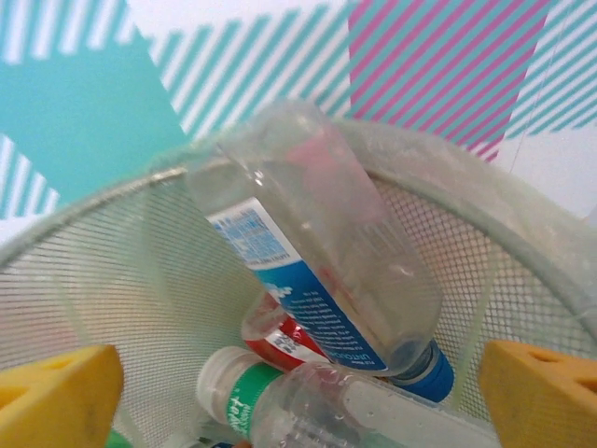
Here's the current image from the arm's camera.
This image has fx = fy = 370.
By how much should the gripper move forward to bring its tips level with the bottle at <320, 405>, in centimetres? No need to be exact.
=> about 4 cm
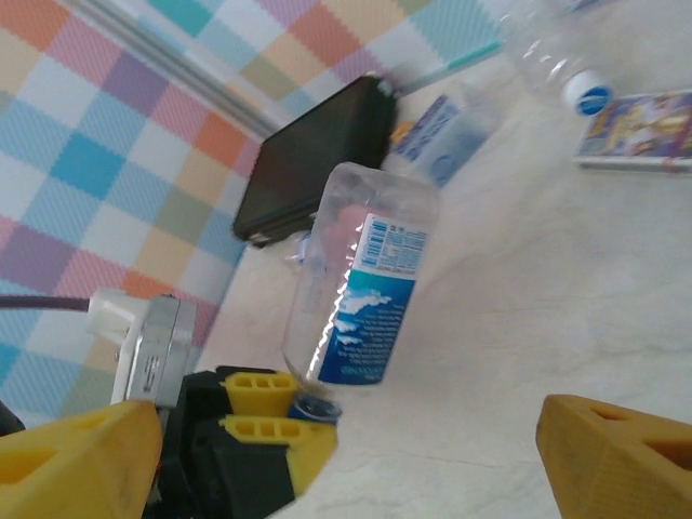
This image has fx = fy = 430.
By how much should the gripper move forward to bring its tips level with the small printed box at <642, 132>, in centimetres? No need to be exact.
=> about 25 cm
